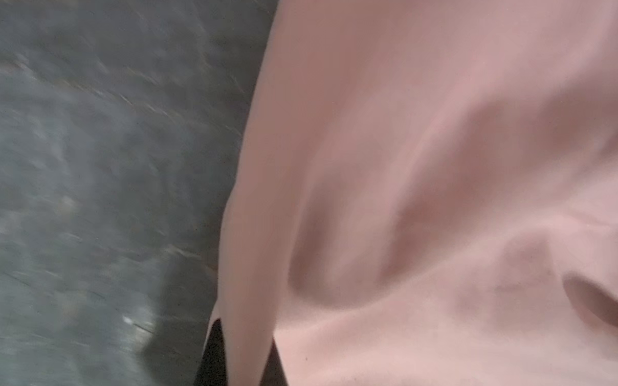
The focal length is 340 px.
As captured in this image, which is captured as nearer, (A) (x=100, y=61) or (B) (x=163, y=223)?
(A) (x=100, y=61)

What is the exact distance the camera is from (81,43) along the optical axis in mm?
122

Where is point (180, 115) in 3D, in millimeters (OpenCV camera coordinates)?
(-56, -32, 140)

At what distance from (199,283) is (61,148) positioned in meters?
0.085

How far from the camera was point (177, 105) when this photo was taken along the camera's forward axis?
13.8cm

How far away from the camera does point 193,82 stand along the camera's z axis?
0.451ft

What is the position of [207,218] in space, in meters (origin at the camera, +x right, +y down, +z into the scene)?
(-0.047, 0.011, 0.154)

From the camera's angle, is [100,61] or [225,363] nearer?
[225,363]

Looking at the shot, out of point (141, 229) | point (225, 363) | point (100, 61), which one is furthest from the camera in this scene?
point (141, 229)

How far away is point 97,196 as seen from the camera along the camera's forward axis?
140 millimetres

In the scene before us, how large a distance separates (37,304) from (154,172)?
0.270 ft

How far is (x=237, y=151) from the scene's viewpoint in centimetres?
15.0

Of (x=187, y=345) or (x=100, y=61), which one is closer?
(x=100, y=61)

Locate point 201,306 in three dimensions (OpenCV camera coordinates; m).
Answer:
(-0.053, 0.050, 0.165)

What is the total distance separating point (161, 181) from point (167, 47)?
0.055 m

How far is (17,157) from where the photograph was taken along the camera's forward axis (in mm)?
128

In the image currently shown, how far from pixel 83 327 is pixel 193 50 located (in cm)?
13.2

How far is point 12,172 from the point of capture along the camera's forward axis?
129mm

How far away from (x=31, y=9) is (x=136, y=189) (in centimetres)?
8.2

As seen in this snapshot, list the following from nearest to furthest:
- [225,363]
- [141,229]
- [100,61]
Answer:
[225,363] < [100,61] < [141,229]

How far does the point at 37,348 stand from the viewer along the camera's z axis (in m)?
0.151

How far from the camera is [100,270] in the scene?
0.149m
